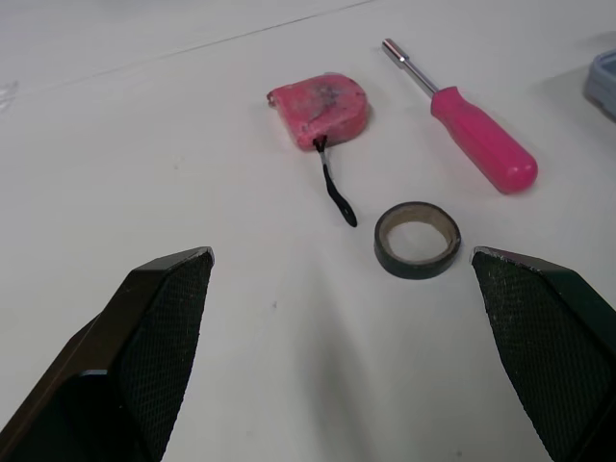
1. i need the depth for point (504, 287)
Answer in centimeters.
8.7 centimeters or so.
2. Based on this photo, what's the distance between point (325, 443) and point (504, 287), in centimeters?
They're about 9.3 centimeters apart.
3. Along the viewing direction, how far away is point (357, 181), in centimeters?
I'd estimate 21.9 centimeters.
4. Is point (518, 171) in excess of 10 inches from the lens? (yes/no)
No
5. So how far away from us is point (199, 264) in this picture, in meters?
0.093 meters, roughly.
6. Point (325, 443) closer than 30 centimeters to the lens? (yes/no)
Yes
